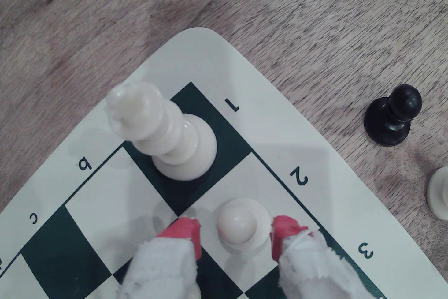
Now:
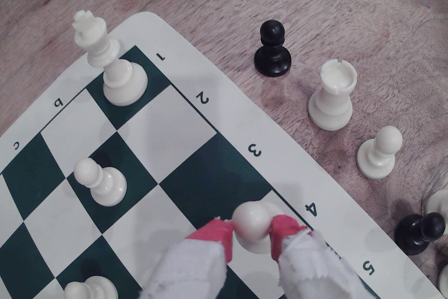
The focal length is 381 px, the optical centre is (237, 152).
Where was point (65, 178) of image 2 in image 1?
[111, 275]
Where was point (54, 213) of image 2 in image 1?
out of view
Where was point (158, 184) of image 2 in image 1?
[243, 293]
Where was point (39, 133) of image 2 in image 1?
[64, 206]
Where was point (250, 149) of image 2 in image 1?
[361, 249]
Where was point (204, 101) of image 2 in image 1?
[301, 181]
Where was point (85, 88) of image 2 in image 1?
[122, 147]
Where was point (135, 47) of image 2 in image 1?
[190, 85]
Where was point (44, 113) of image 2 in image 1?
[65, 177]
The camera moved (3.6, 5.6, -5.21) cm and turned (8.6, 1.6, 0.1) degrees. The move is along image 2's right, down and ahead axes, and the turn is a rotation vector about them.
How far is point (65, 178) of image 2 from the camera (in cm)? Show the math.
Match in image 1: (111, 275)
Lens distortion: too large to triangulate
Estimated depth ≈ 17.9 cm
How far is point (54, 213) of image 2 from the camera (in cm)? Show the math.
Match in image 1: out of view, so can't triangulate
Estimated depth ≈ 17.3 cm
